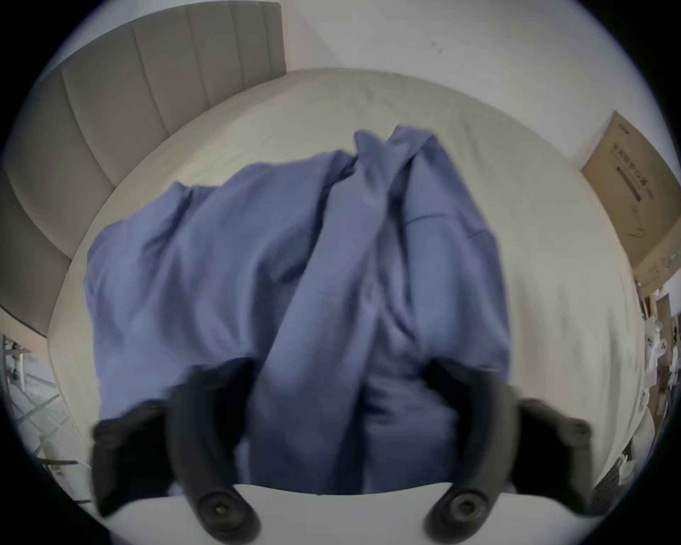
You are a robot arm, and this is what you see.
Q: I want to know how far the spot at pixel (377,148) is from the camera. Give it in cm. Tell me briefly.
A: The range from the camera to the spot at pixel (377,148) is 15.8 centimeters.
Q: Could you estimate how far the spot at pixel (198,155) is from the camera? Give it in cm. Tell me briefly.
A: The camera sees the spot at pixel (198,155) at a depth of 17.6 centimeters.
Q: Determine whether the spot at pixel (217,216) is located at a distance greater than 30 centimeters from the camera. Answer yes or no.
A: No.
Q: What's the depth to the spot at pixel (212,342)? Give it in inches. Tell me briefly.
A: From where the picture was taken, the spot at pixel (212,342) is about 4.6 inches away.
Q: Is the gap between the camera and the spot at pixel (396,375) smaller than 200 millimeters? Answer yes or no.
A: Yes.
